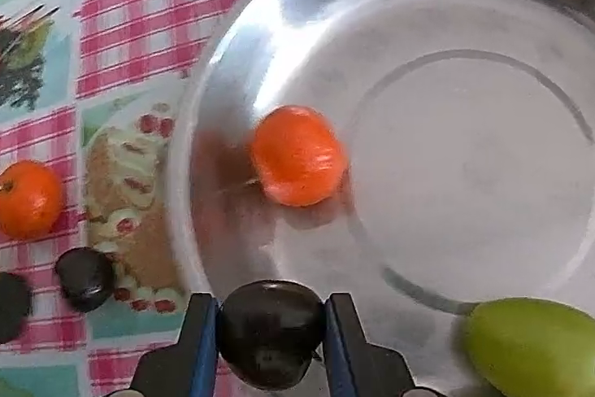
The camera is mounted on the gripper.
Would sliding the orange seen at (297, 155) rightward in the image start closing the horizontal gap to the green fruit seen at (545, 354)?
yes
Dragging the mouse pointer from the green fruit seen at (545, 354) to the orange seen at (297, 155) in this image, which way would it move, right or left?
left
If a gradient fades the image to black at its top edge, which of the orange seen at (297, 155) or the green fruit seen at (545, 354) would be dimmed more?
the orange
